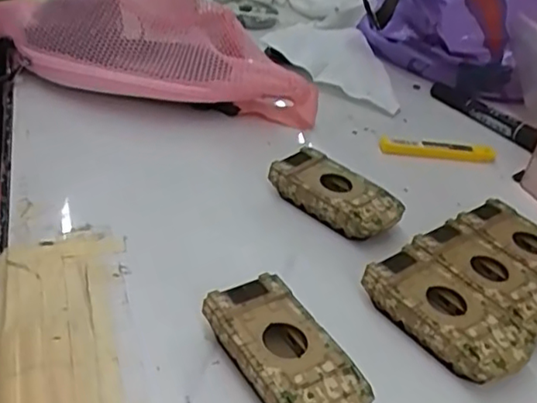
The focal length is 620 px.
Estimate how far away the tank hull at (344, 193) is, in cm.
46.4
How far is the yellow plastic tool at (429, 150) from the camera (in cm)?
55.3
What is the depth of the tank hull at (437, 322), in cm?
37.5
